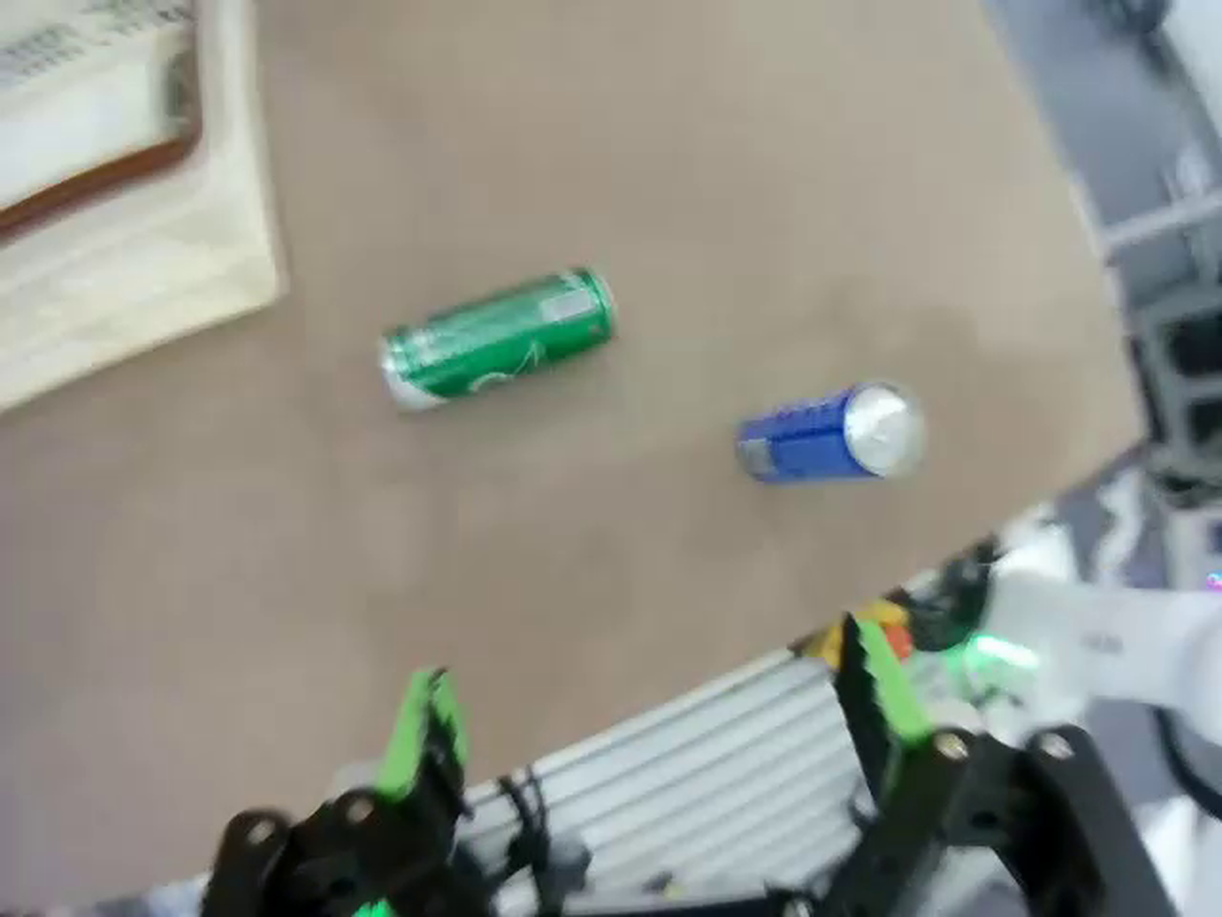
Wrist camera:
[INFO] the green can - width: 4.9 cm
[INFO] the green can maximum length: 13.7 cm
